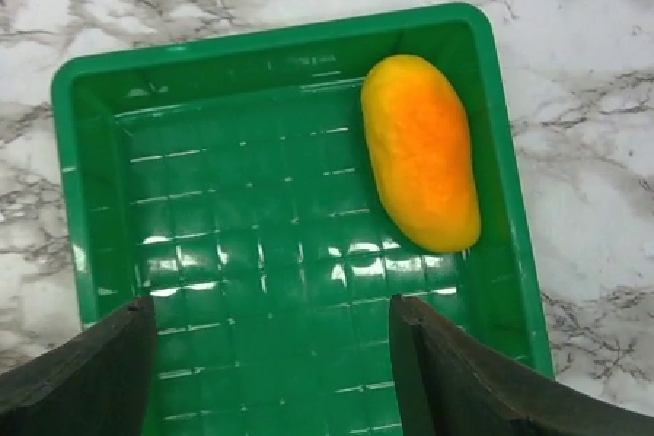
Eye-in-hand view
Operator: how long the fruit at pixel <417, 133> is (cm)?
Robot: About 11.4 centimetres
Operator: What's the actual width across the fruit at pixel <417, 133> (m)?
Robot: About 0.056 metres
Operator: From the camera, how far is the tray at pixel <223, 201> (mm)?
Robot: About 366 millimetres
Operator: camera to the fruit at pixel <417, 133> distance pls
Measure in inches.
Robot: About 12.5 inches
